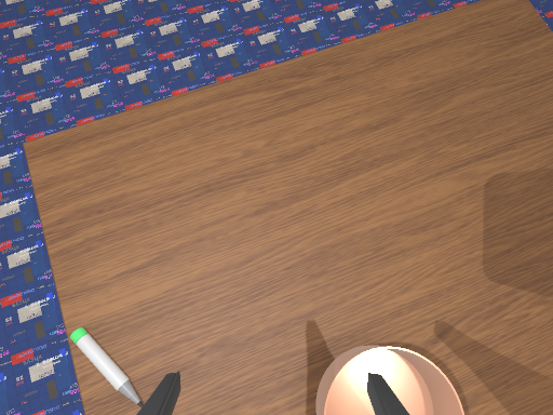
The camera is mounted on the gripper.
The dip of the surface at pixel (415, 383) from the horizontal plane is 0°.
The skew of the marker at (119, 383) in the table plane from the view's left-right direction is 43°.
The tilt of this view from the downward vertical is 18°.
